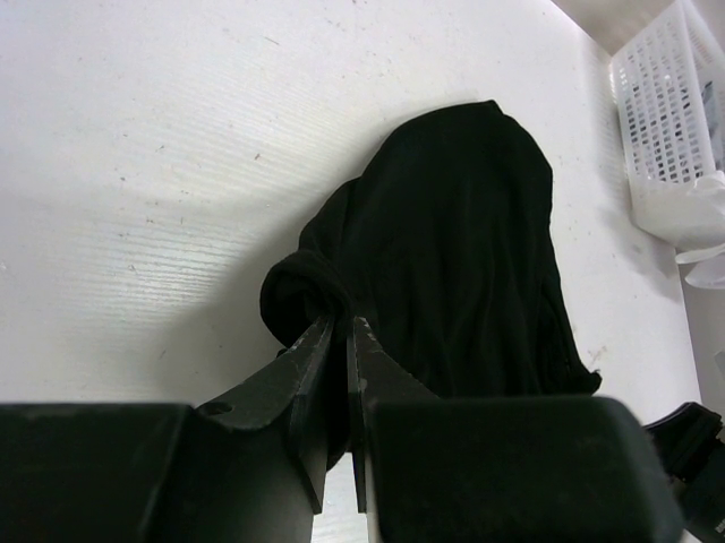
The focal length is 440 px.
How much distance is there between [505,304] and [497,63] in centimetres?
27.1

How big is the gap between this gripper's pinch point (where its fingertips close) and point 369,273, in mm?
140

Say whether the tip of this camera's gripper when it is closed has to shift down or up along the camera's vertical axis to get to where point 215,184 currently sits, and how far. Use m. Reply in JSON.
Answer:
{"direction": "up", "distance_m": 0.069}

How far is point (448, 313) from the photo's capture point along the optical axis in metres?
0.326

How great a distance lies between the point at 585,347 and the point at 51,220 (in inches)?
18.73

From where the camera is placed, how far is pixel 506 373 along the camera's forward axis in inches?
13.57

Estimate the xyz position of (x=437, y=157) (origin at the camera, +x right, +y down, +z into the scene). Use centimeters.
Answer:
(6.8, -9.7, 35.6)

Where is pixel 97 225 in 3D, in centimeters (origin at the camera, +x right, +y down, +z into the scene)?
(-12.2, -2.5, 20.9)

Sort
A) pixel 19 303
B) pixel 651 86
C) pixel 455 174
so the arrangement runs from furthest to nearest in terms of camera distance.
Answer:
pixel 651 86 → pixel 455 174 → pixel 19 303

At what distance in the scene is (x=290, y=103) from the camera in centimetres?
29.1

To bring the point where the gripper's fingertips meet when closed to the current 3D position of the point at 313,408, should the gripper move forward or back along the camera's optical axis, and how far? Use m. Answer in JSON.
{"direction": "back", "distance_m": 0.052}

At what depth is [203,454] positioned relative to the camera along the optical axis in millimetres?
44

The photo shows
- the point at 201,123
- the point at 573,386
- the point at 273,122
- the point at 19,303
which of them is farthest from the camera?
the point at 573,386

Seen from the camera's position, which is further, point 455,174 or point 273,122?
point 455,174

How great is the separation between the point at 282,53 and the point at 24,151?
16.9 cm

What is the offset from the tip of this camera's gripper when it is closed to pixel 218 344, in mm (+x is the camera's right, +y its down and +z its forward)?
(-67, 19, 84)

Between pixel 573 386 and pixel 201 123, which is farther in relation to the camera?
pixel 573 386

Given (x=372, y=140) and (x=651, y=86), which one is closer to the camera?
(x=372, y=140)

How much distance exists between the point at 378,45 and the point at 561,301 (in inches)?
11.11

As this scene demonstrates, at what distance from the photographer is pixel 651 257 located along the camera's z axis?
2.045 feet

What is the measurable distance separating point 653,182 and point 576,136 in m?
0.130

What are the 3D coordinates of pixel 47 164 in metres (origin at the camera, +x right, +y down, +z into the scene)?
(-0.141, -0.052, 0.201)

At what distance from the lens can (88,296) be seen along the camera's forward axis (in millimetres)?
202

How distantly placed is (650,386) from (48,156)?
2.122ft

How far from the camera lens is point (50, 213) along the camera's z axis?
199mm

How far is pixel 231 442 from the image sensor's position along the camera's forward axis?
45 millimetres

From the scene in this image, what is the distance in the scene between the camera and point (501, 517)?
2.8cm
